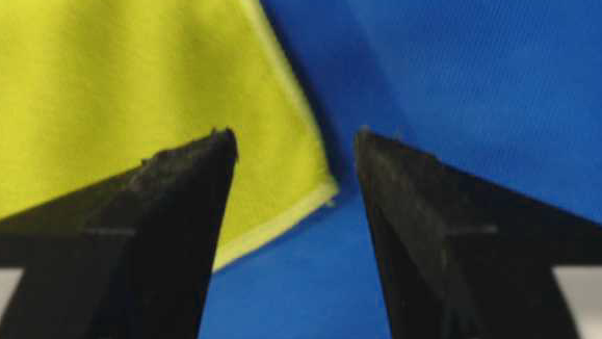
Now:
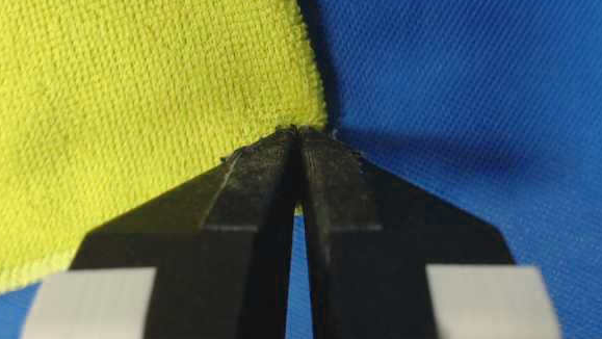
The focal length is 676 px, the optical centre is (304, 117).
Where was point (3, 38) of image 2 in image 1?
out of view
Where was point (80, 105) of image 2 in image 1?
out of view
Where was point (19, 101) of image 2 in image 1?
out of view
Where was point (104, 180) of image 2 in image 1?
out of view
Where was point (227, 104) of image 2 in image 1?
out of view
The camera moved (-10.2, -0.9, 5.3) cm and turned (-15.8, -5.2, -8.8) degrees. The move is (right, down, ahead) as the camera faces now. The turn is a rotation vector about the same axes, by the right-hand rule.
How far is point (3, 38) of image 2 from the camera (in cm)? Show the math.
In image 1: out of view, so can't triangulate
Depth ~ 16.2 cm
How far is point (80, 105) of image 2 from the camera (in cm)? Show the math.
In image 1: out of view, so can't triangulate
Depth ~ 16.2 cm
